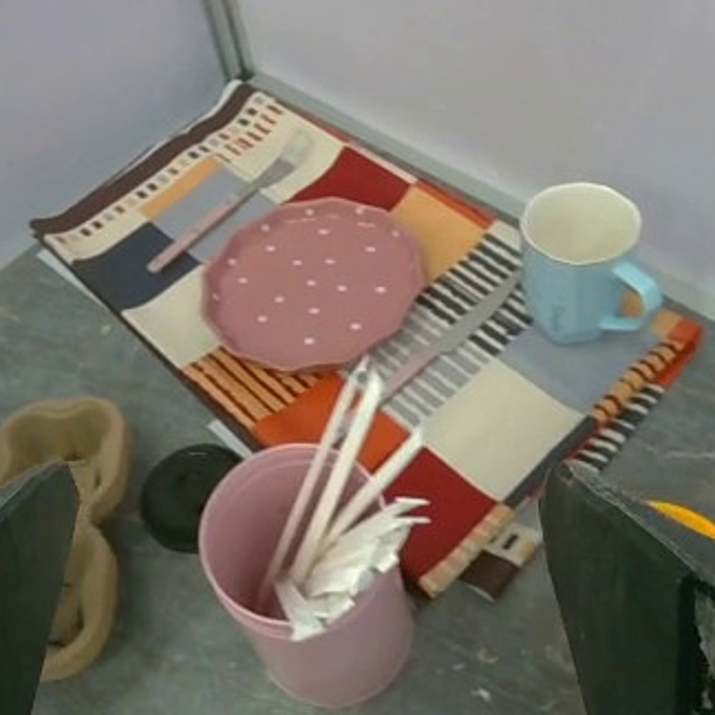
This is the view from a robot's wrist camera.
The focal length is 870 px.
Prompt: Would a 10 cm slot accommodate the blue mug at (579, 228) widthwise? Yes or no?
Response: yes

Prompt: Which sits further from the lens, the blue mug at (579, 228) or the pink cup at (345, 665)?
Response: the blue mug

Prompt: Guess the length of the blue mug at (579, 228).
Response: roughly 12 cm

